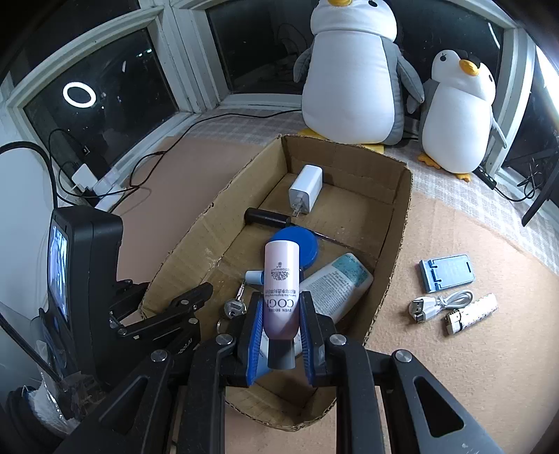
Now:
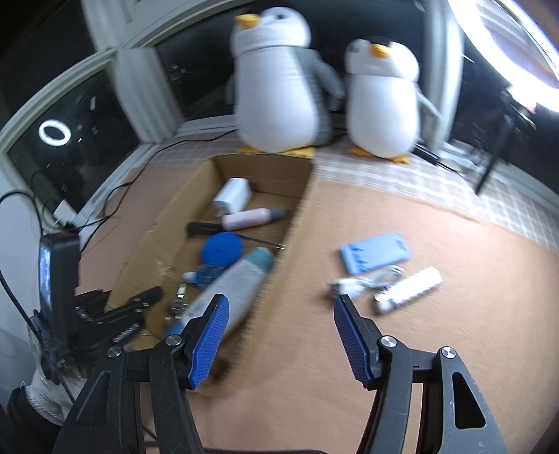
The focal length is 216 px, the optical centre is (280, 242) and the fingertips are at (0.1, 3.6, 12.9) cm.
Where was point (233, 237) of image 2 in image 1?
[310, 235]
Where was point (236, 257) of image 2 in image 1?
[313, 260]
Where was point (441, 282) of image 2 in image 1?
[496, 309]
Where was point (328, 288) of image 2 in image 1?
[406, 304]
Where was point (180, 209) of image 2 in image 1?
[241, 191]
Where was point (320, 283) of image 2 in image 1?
[399, 298]
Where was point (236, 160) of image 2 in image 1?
[310, 144]
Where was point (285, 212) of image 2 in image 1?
[364, 214]
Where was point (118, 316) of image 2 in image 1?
[165, 328]
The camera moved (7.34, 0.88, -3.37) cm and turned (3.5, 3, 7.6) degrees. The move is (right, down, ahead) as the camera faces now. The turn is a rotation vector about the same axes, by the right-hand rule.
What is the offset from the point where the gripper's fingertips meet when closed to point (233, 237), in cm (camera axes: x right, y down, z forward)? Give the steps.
Match in image 1: (310, 235)
Lens distortion: small
Without the rotation = (310, 235) rotated by (-3.5, -3, -7.6) degrees = (298, 245)
Parallax in x = 298 - 233 = 65 px
Pixels from centre = 298 - 280 = 18 px
Depth = (focal length * move right - pixels from centre * move ahead) / parallax = (216 * 7.34 - 18 * (-3.37)) / 65 = (1585.44 - (-60.66)) / 65 = 1646.1 / 65 = 25.3 cm
Right of the camera = (x - centre x) * depth / focal length = (233 - 280) * 25.3 / 216 = -5.5 cm
Down from the camera = (y - centre y) * depth / focal length = (237 - 242) * 25.3 / 216 = -0.6 cm
From the fingertips = (right, down, depth) - fingertips = (-5.5, -0.6, 25.3) - (0.1, 3.6, 12.9) = (-5.6, -4.2, 12.4) cm
Would the fingertips close on that exact spot? no
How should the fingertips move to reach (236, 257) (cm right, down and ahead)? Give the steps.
Match in image 1: (313, 260)
Lens distortion: small
Without the rotation = (313, 260) rotated by (-3.5, -3, -7.6) degrees = (305, 269)
Parallax in x = 305 - 236 = 69 px
Pixels from centre = 305 - 280 = 25 px
Depth = (focal length * move right - pixels from centre * move ahead) / parallax = (216 * 7.34 - 25 * (-3.37)) / 69 = (1585.44 - (-84.25)) / 69 = 1669.69 / 69 = 24.2 cm
Right of the camera = (x - centre x) * depth / focal length = (236 - 280) * 24.2 / 216 = -4.9 cm
Down from the camera = (y - centre y) * depth / focal length = (257 - 242) * 24.2 / 216 = 1.7 cm
From the fingertips = (right, down, depth) - fingertips = (-4.9, 1.7, 24.2) - (0.1, 3.6, 12.9) = (-5.0, -1.9, 11.3) cm
Would the fingertips close on that exact spot? no
